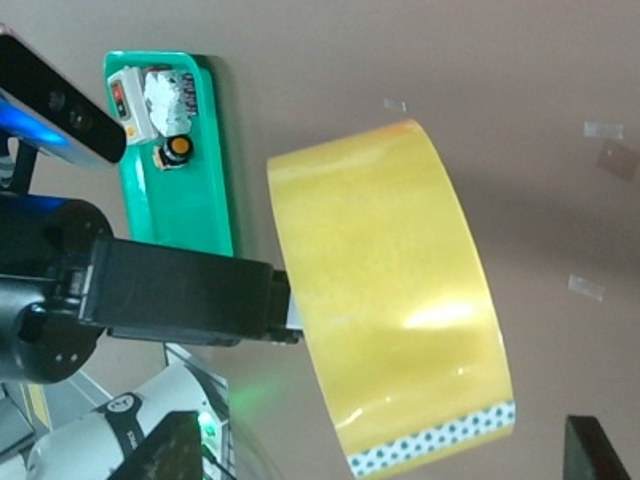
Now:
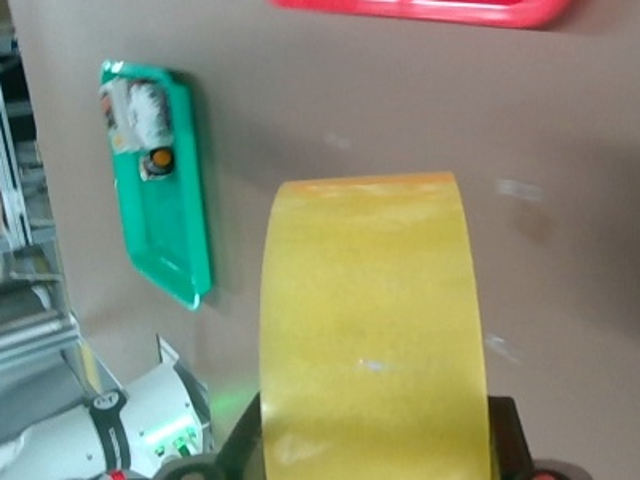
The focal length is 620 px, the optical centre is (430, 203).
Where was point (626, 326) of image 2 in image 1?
out of view
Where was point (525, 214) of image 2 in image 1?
[613, 154]
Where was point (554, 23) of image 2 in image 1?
out of view
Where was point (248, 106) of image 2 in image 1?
[286, 82]
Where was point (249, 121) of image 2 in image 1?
[288, 99]
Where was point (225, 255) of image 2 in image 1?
[254, 241]
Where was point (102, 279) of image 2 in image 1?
hidden
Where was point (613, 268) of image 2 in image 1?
out of view
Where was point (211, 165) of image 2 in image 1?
[238, 148]
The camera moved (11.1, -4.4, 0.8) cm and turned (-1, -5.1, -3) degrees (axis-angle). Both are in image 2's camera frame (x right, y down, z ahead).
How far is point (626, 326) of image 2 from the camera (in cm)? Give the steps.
Same point in image 1: out of view, so can't triangulate
Depth by eye ≈ 40.0 cm
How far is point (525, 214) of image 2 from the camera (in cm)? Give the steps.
Same point in image 1: (613, 154)
Lens distortion: small
With the camera's turn undone = (613, 154) rotated by (1, 5.1, 3) degrees = (678, 153)
Parallax in x = 678 - 525 = 153 px
Pixels from centre = 678 - 430 = 248 px
Depth = (focal length × move right - pixels from centre × move ahead) / parallax = (620 × 11.1 - 248 × 0.8) / 153 = (6882 - 198.4) / 153 = 6683.6 / 153 = 43.7 cm
